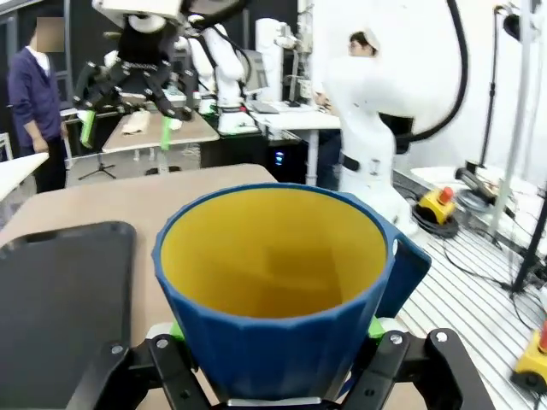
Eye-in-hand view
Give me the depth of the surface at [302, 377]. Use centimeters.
8.1 cm
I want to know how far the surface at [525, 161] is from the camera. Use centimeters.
136.9 cm
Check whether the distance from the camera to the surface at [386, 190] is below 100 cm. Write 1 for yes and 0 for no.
1
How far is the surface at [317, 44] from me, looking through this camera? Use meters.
4.134 m
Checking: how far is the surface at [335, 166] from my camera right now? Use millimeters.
2153 mm
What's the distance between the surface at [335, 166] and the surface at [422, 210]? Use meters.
1.416 m
